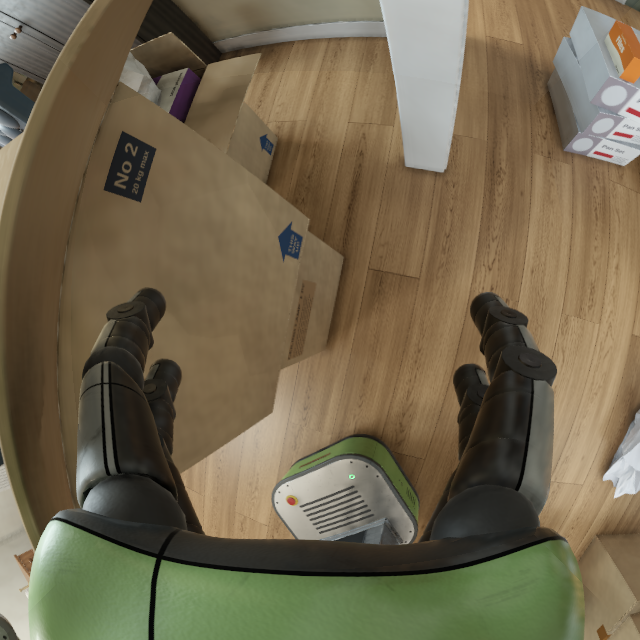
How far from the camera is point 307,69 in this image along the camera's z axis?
1.196m

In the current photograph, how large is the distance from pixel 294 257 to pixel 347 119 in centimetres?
86.9

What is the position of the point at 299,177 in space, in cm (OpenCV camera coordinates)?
(-8.5, -59.0, 122.4)

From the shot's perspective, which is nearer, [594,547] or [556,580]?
[556,580]

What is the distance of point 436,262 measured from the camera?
1085 mm

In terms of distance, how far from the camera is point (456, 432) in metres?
1.078

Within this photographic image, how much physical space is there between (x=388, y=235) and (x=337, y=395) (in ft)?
2.097

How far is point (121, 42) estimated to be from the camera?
8.9cm

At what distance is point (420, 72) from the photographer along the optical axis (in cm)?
53.9

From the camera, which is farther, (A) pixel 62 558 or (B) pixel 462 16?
(B) pixel 462 16

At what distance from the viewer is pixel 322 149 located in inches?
46.92

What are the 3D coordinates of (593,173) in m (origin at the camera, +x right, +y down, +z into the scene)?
(1.125, -0.603, 0.861)

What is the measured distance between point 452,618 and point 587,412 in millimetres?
1421

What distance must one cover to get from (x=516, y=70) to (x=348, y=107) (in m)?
0.823

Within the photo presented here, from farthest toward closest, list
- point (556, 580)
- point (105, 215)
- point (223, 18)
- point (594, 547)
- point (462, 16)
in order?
point (223, 18)
point (594, 547)
point (462, 16)
point (105, 215)
point (556, 580)

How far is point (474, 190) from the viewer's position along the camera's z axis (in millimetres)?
1028

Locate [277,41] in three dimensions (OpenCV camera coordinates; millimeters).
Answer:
(-226, -1483, 1222)

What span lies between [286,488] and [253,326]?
730mm

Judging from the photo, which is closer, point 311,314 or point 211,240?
point 211,240

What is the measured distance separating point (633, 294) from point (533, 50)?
3.967 feet

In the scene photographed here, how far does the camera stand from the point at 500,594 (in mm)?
21

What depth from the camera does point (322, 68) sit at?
1175 mm

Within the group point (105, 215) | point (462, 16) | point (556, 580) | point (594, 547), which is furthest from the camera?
point (594, 547)
